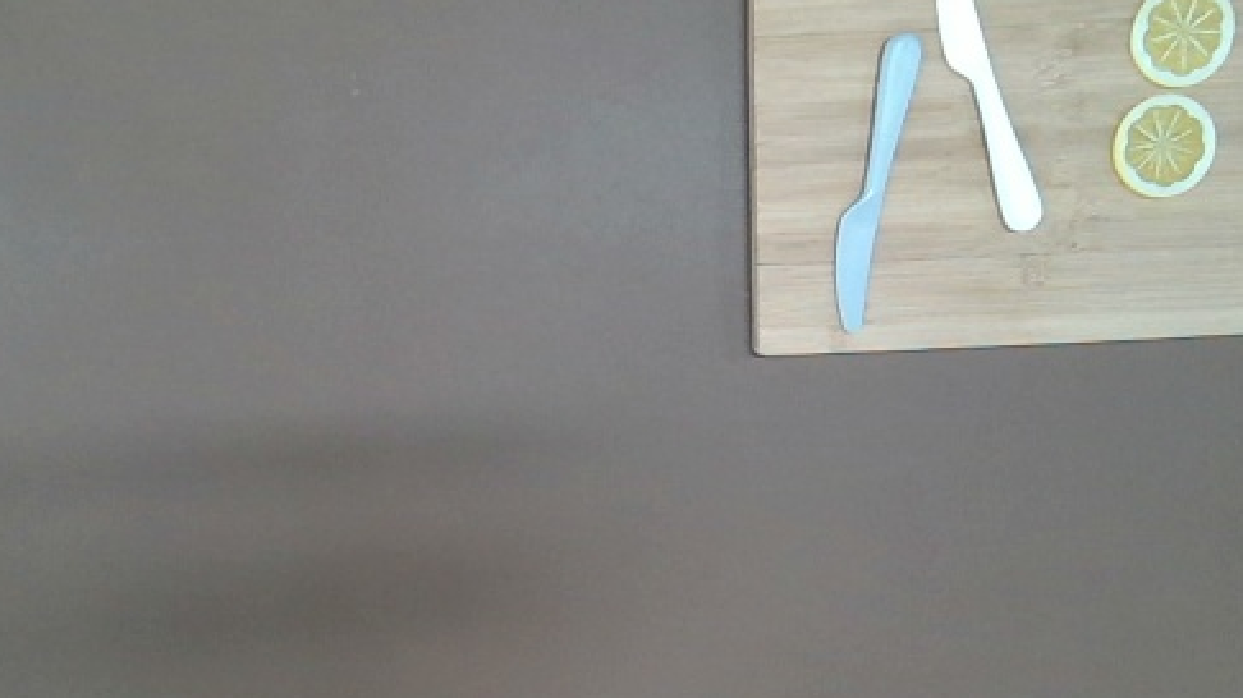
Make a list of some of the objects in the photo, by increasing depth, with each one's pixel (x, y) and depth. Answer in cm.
white knife: [901, 57], 57.6 cm
lemon slice: [1164, 144], 58.3 cm

